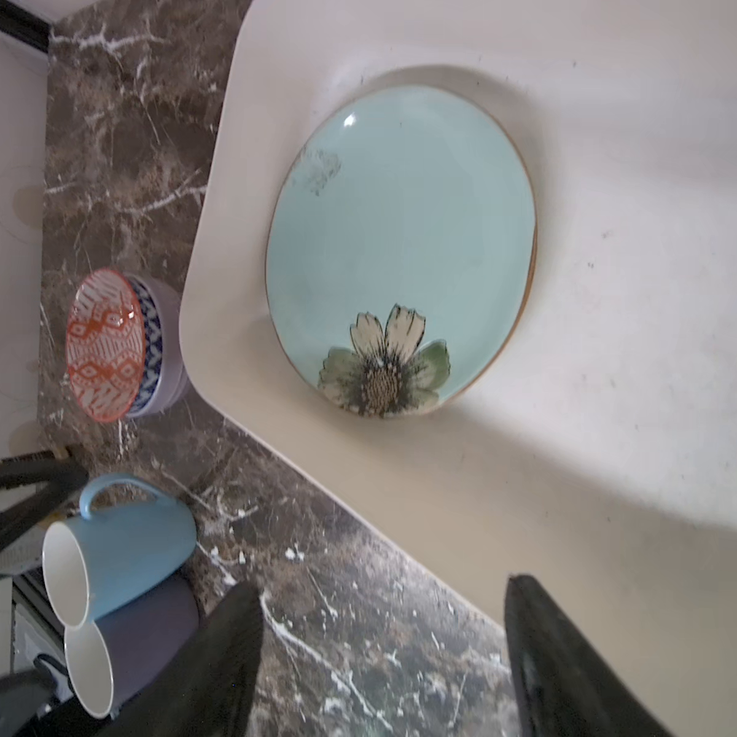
**closer to the fingers: the teal flower-painted plate at (401, 244) or the orange-patterned bowl at (115, 345)**
The teal flower-painted plate

